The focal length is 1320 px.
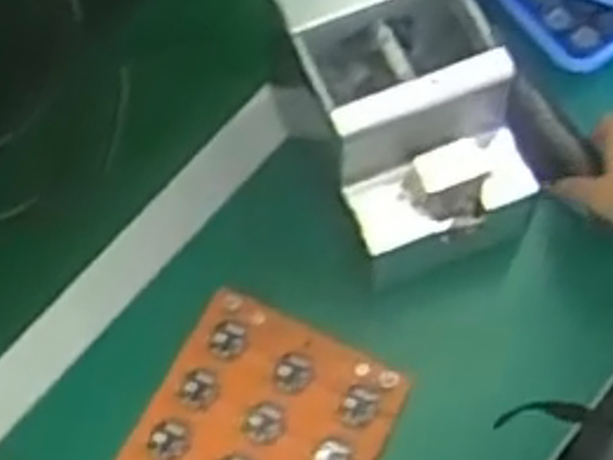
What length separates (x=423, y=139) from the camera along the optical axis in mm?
881

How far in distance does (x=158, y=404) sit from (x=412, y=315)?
19.9 centimetres

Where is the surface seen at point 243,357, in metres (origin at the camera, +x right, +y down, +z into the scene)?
(-0.044, 0.089, 0.917)

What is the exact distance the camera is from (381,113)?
837 mm

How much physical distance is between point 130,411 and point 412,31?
1.115 ft

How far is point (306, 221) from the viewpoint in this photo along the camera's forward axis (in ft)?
3.227

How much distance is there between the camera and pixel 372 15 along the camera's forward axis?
88.3cm

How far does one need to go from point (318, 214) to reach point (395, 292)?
8.6 cm

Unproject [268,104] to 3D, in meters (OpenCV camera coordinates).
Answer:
(-0.028, -0.095, 0.997)

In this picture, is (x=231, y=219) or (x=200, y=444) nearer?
(x=200, y=444)

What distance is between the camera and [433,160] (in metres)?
0.886

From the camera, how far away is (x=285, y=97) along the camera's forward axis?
999 mm

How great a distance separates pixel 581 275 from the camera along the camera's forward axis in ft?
3.204

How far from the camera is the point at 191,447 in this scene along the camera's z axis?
2.885 feet

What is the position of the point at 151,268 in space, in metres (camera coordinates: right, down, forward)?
(-0.115, 0.029, 0.983)

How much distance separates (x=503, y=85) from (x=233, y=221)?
23.1 cm

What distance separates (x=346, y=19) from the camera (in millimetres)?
876

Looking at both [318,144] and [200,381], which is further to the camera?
[318,144]

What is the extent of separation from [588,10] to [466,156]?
0.688 ft

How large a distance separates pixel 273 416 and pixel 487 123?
0.803 ft

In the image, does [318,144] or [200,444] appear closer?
[200,444]
